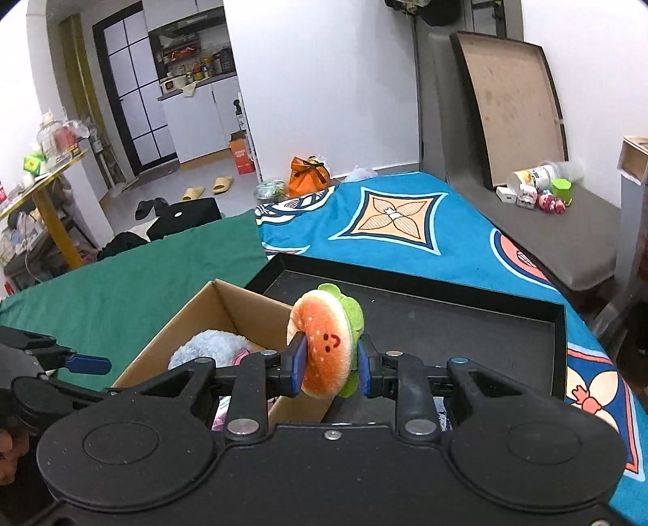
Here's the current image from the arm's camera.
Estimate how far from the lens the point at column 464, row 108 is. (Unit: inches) Approximately 24.2 inches
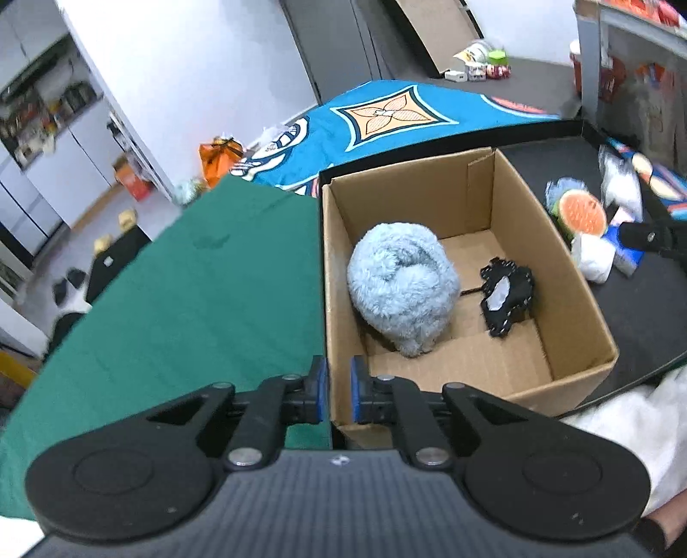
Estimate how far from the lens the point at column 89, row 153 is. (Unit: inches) Approximately 66.6 inches
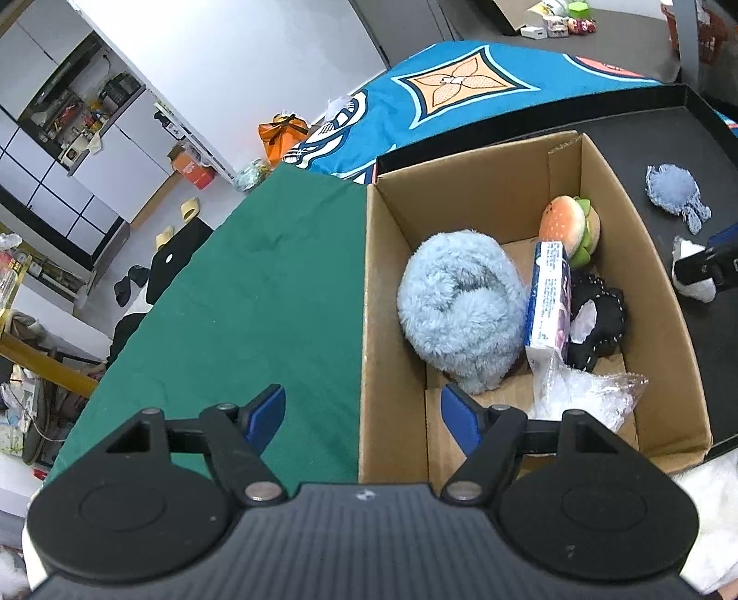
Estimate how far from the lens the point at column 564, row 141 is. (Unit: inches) Approximately 6.9 inches
